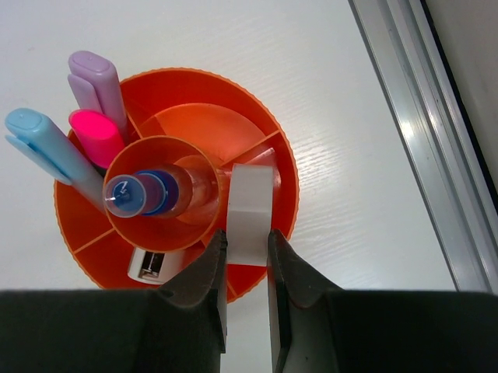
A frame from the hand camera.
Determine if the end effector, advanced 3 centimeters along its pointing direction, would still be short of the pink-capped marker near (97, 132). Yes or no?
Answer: yes
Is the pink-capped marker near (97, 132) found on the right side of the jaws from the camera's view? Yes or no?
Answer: no
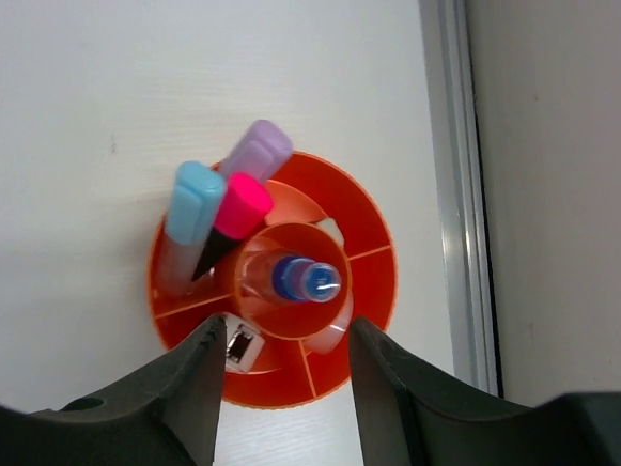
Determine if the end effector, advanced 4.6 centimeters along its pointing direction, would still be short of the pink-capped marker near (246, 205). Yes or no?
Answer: yes
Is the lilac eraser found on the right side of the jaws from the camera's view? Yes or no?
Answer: no
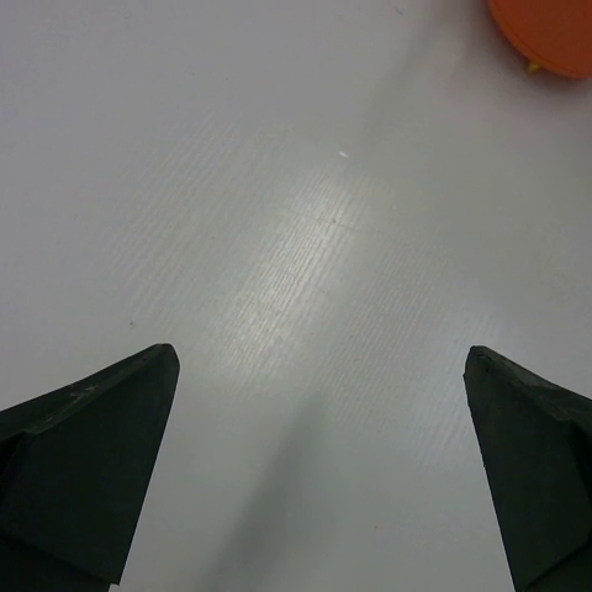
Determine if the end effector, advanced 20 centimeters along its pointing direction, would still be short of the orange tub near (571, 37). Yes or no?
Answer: yes
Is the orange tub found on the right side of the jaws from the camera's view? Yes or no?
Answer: yes
